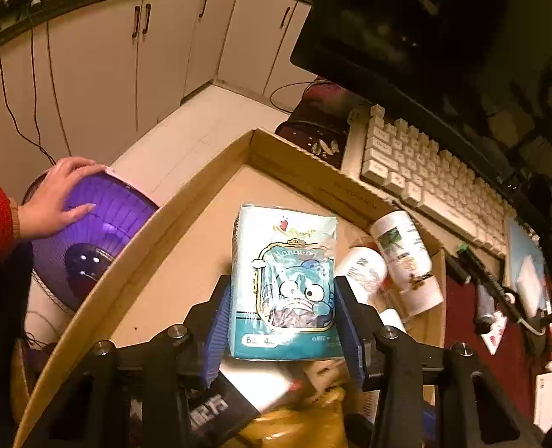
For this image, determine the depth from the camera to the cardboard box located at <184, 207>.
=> 15.7cm
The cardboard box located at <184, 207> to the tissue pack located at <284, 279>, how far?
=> 8.4cm
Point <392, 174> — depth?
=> 24.9cm
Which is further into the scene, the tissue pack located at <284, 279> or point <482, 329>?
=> point <482, 329>
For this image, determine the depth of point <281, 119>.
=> 151.2cm
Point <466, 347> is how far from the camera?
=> 6.3cm
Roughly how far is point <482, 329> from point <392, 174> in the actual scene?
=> 20.6cm
